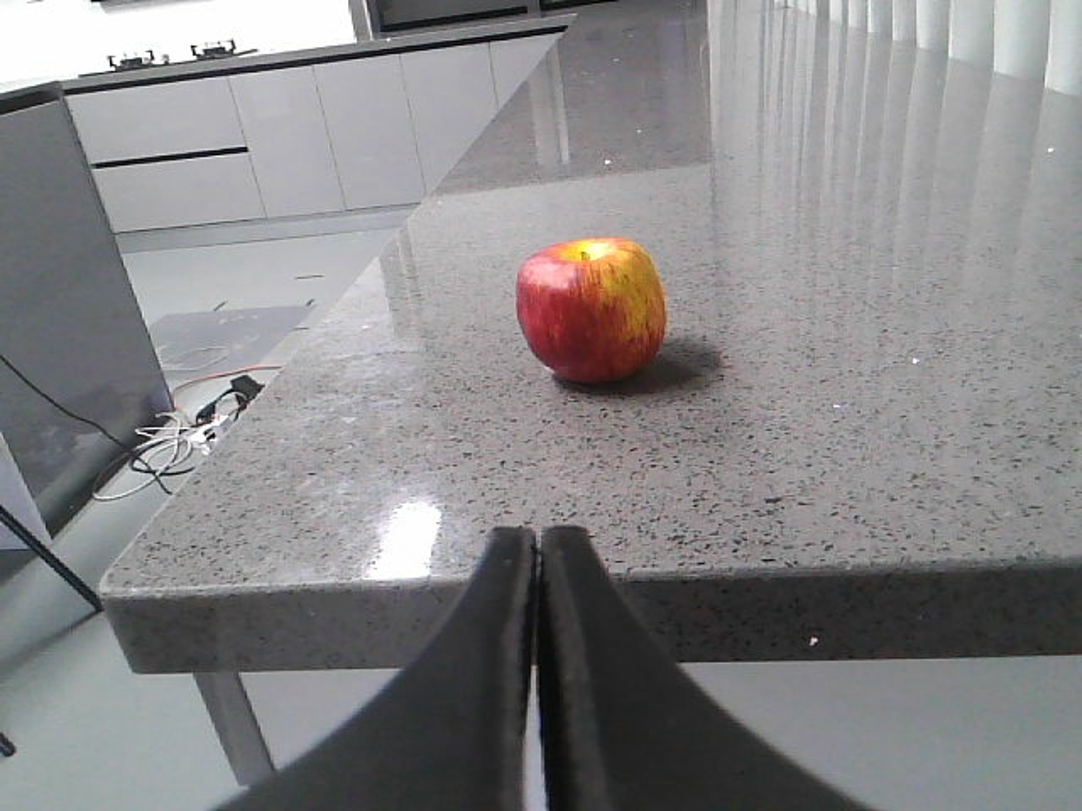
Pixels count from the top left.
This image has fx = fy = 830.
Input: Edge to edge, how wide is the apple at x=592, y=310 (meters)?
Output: 0.069
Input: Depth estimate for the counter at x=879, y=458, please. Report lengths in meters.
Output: 0.315
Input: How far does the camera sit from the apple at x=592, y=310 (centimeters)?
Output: 36.8
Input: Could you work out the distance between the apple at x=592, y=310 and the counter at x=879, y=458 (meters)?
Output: 0.132
